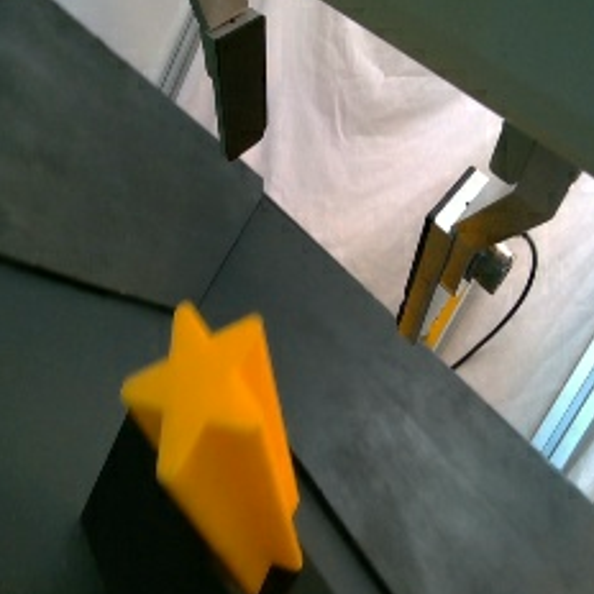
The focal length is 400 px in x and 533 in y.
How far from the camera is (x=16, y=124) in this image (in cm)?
35.1

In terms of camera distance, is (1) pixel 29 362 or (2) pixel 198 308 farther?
(2) pixel 198 308

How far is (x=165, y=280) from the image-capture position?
18.64 inches

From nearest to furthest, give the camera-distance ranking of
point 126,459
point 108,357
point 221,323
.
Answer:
point 126,459, point 108,357, point 221,323

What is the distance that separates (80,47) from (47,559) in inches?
14.89

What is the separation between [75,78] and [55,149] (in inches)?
2.64

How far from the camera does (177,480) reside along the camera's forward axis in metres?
0.130

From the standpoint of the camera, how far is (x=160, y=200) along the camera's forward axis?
47.8 centimetres

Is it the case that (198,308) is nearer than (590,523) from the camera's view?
No

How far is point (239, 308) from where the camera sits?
0.520 meters

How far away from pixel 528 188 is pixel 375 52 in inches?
28.62

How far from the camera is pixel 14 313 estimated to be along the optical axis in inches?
11.89

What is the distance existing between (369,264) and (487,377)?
0.697 ft

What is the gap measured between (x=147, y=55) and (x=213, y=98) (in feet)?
0.622

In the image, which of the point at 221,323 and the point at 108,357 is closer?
the point at 108,357

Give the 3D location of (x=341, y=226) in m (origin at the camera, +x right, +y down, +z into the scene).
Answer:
(0.077, -0.091, 0.693)

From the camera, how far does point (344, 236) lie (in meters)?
0.684

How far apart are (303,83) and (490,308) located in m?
0.494

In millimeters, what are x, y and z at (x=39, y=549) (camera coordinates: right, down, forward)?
(-124, 92, 191)

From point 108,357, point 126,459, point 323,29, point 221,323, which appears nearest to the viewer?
point 126,459

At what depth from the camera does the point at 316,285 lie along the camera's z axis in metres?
0.544

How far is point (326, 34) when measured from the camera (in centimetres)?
79.6

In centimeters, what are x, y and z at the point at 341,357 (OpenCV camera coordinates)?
(5.3, 5.4, 47.8)
